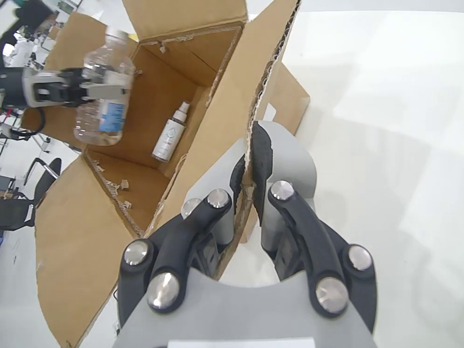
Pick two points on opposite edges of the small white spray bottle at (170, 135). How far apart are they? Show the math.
Real span ≈ 12.8 cm
Opposite edges: (158, 160), (187, 102)
Span in pixels = √((187 - 158)² + (160 - 102)²) = 65 px
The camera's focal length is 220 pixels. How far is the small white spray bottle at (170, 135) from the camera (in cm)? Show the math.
Distance from the camera = focal length · real span / span in pixels = 220 · 12.8 / 65 = 43.3 cm
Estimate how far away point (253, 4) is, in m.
1.611
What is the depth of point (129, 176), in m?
0.357
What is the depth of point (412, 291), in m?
0.194
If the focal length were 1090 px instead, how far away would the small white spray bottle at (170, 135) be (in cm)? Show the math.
Distance from the camera = focal length · real span / span in pixels = 1090 · 12.8 / 65 = 214.6 cm
